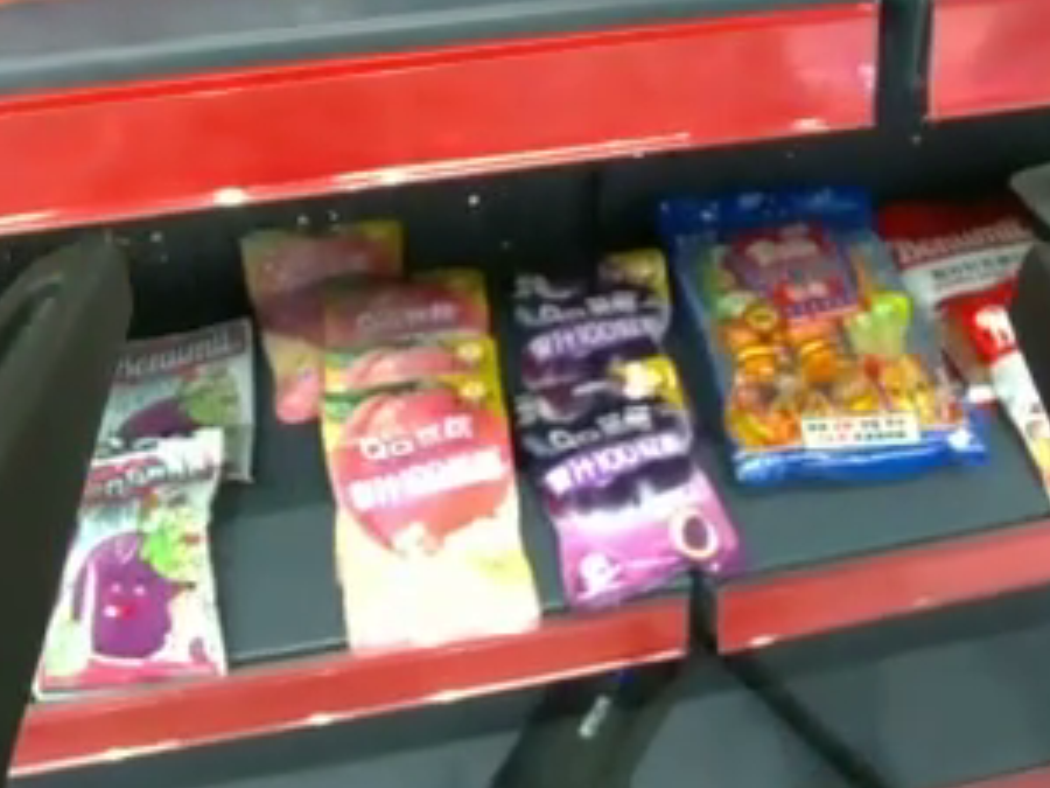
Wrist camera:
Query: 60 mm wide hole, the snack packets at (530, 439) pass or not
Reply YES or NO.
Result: NO
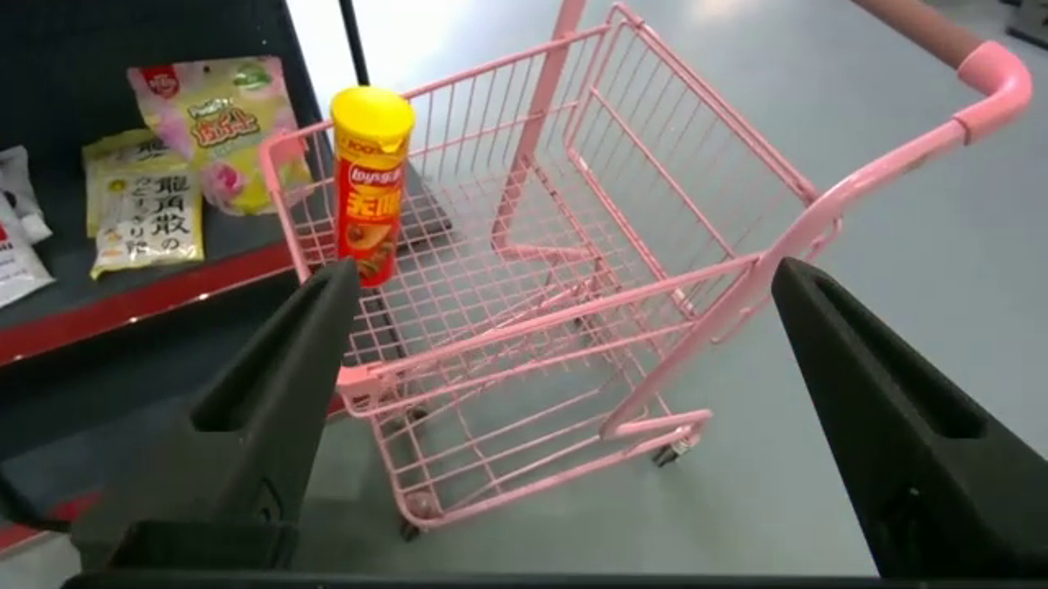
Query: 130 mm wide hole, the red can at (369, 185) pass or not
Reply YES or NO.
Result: YES
